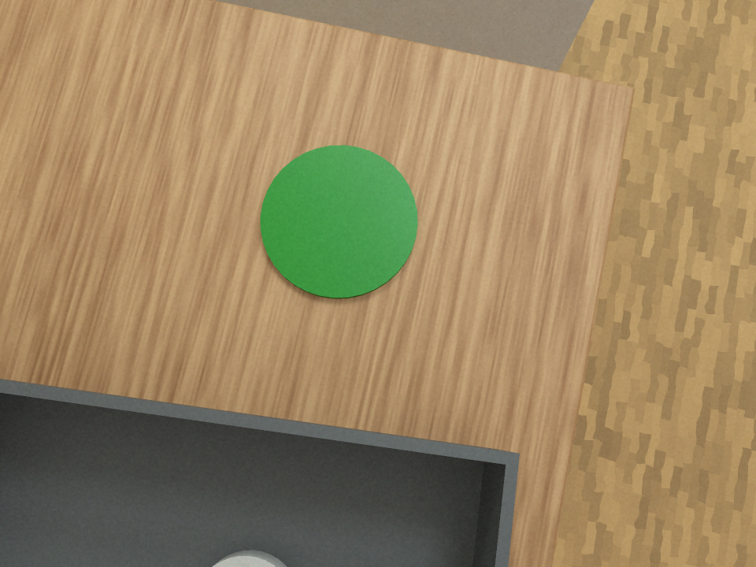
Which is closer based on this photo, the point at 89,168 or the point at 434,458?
the point at 434,458

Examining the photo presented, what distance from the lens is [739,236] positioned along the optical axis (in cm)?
123.2

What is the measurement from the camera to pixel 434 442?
363mm

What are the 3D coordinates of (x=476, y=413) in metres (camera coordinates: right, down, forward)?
(0.055, 0.074, 0.439)

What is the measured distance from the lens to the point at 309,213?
0.456 meters

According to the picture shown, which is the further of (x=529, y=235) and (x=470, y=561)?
(x=529, y=235)

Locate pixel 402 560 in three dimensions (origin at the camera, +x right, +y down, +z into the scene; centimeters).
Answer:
(1.3, 15.0, 42.2)

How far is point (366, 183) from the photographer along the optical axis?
46.0cm

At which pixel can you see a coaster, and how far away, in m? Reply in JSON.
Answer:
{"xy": [339, 221], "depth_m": 0.455}

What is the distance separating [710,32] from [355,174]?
3.504ft

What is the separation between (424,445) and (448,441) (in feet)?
0.253

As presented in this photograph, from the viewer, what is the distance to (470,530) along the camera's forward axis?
1.395 feet

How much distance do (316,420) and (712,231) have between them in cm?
98.7

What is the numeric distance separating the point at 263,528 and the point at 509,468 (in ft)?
0.482

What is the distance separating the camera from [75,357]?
0.445 metres

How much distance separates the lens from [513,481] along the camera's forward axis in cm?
36.0

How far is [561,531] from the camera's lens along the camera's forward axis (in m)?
1.150

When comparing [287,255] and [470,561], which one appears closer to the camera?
[470,561]
